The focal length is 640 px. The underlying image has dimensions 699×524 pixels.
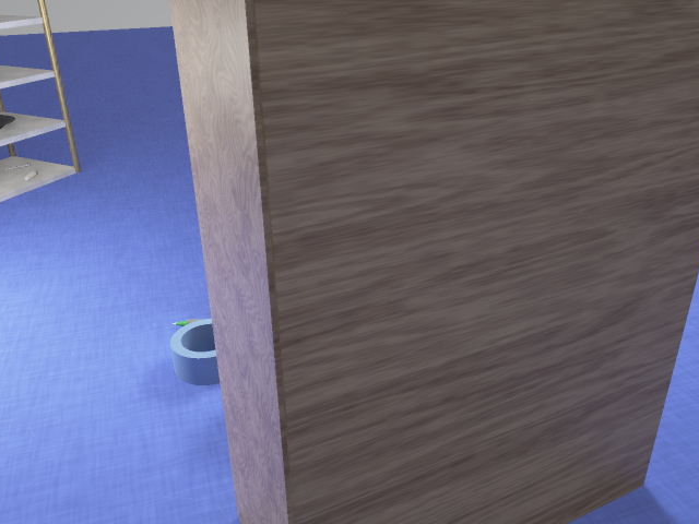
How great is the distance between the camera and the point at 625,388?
647mm

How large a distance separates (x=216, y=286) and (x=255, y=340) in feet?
0.323

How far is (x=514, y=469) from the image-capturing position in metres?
0.615

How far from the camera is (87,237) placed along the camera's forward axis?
4.620ft

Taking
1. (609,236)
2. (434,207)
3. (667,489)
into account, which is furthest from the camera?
(667,489)

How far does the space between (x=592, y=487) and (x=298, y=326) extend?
45.0 cm

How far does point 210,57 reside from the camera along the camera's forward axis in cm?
41.3

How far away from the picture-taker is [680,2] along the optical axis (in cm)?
46.9

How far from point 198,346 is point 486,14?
742 millimetres

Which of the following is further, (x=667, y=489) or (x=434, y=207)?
(x=667, y=489)

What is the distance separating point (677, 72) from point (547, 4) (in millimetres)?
151

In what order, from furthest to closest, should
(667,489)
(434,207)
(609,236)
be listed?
1. (667,489)
2. (609,236)
3. (434,207)

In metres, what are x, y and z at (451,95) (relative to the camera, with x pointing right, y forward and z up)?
(0.065, 0.410, 0.106)

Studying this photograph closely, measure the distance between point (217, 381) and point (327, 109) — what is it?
0.645 metres

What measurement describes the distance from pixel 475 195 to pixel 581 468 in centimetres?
37.5

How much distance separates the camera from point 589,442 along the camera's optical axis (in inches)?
25.87

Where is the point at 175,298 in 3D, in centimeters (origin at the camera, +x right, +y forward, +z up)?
(-31.6, 116.1, -6.6)

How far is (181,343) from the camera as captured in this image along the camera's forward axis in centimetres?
95.9

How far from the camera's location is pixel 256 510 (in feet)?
2.016

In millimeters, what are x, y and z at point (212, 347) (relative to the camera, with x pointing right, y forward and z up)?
(-217, 1013, -135)

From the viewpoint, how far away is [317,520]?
513 mm
